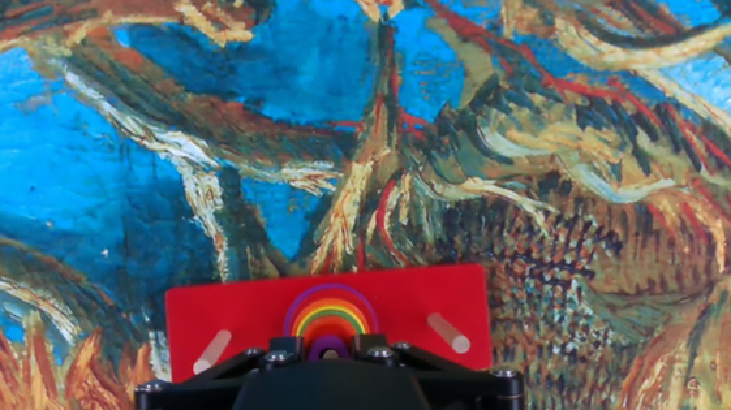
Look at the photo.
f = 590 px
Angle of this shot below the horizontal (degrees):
85
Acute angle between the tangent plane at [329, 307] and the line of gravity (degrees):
14
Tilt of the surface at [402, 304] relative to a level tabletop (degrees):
3
